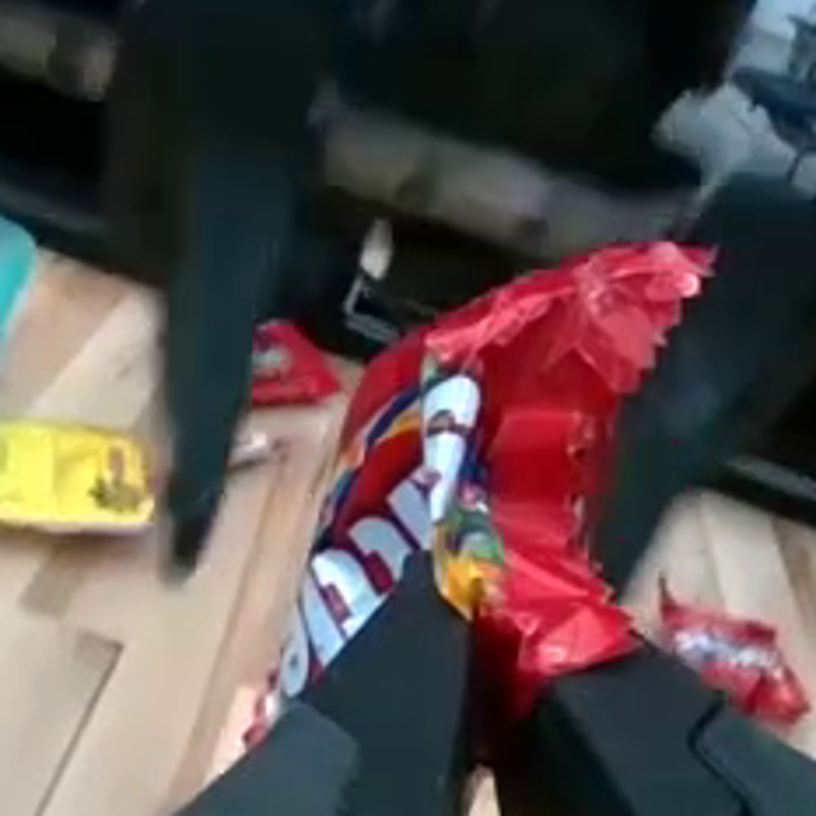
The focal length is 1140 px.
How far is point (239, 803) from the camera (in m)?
0.062
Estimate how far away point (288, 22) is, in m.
0.172
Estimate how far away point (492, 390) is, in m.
0.114
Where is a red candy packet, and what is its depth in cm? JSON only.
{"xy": [726, 646], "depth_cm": 50.6}
